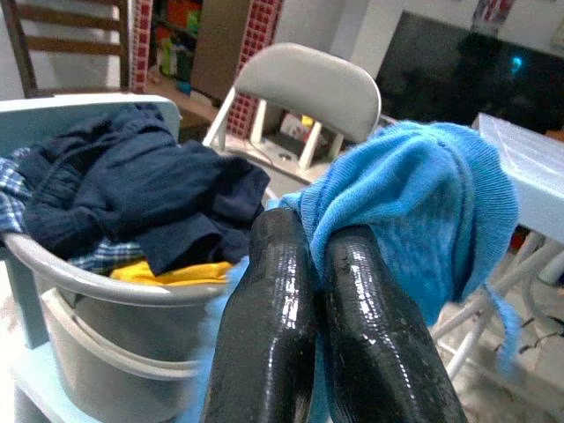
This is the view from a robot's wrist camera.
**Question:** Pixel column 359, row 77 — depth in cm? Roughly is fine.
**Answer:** Somewhere near 100 cm.

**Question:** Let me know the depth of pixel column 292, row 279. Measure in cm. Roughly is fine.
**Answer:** Looks like 7 cm.

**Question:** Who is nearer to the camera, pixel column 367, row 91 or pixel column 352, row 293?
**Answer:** Closer: pixel column 352, row 293

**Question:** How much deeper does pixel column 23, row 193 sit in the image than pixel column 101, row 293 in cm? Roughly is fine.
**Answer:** About 6 cm further away.

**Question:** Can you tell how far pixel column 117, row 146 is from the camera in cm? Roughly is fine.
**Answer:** Close to 43 cm.

